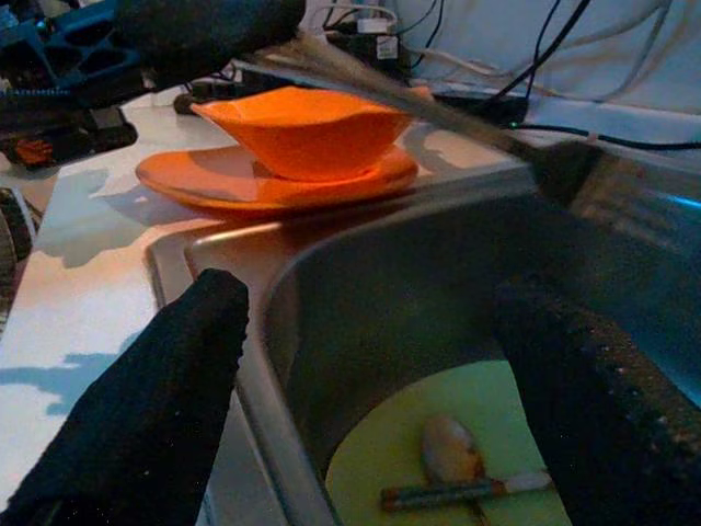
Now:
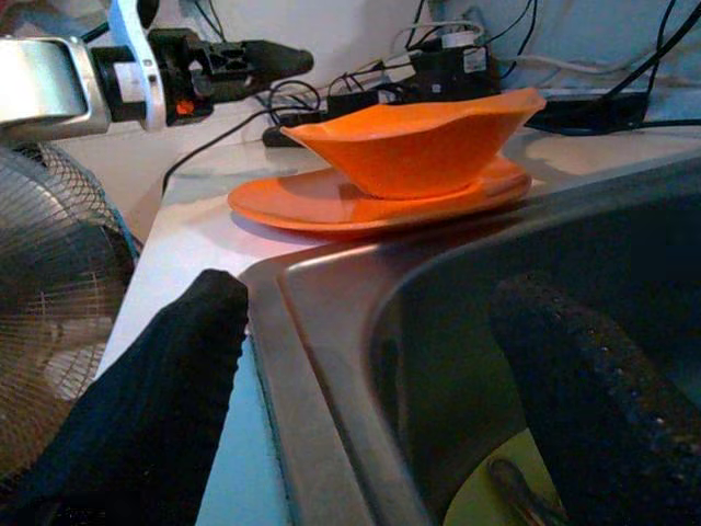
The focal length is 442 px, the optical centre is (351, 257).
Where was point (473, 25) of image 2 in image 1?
[388, 13]
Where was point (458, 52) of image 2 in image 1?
[371, 38]
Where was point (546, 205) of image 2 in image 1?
[429, 194]
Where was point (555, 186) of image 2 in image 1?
[440, 178]
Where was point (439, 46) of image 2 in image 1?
[355, 30]
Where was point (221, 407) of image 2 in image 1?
on the gripper
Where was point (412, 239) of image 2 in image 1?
[311, 220]
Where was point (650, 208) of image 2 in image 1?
[511, 201]
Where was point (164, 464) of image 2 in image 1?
on the gripper
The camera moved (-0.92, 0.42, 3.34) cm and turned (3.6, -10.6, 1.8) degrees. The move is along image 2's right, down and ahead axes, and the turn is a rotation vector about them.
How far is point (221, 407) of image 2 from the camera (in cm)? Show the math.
In image 1: it moves with the camera, so can't triangulate
Depth: about 8.1 cm
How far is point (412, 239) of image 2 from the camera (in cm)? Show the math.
In image 1: (311, 220)
Lens distortion: small
With the camera's turn undone = (311, 220) rotated by (-3.6, 10.6, -1.8) degrees = (392, 248)
Disparity in x = 392 - 412 = -20 px
Pixels from centre = 392 - 351 = 41 px
Depth = (focal length * move right - pixels from centre * move ahead) / disparity = (442 * (-0.92) - 41 * 3.34) / (-20) = (-406.64 - 136.94) / (-20) = -543.58 / (-20) = 27.2 cm
